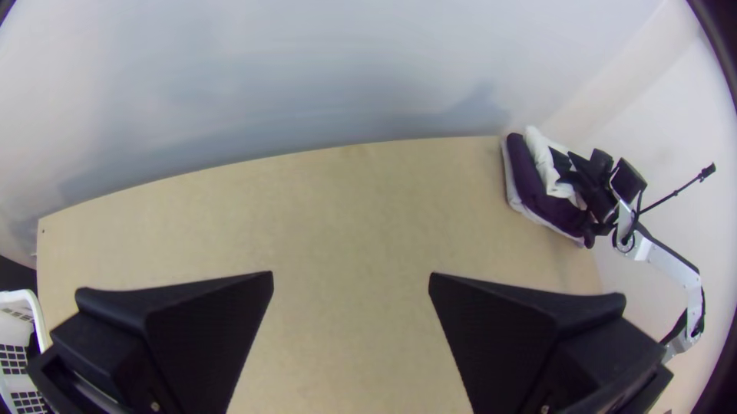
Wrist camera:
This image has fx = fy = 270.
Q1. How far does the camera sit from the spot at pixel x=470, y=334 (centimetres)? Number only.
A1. 7.4

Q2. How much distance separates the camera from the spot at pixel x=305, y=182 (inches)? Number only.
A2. 14.3

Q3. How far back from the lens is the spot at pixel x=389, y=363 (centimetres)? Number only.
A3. 29.6

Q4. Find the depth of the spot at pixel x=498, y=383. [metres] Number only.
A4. 0.055

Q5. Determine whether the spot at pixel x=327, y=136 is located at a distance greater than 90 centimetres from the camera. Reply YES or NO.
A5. NO.

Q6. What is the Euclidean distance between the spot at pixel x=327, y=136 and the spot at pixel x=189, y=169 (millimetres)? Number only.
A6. 313

